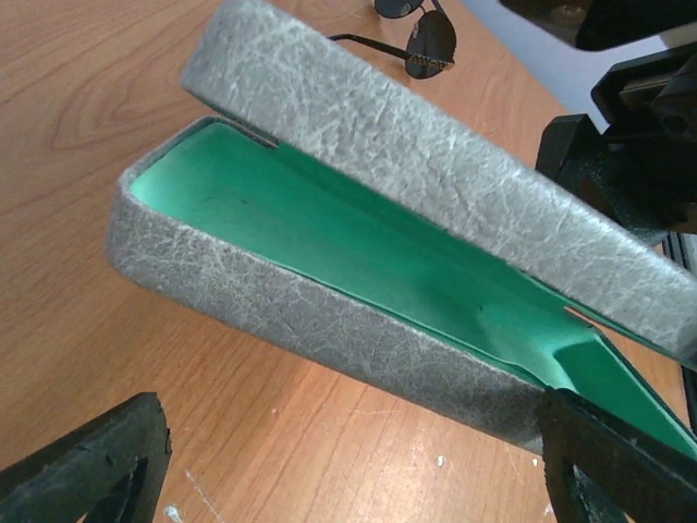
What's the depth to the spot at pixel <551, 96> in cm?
64.5
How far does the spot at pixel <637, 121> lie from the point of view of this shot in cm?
15.0
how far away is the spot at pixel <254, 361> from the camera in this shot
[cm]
19.8
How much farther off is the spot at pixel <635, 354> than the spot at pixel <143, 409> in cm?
31.5
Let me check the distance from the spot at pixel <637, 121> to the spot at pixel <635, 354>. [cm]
33.4
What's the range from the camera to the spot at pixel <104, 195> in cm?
19.5
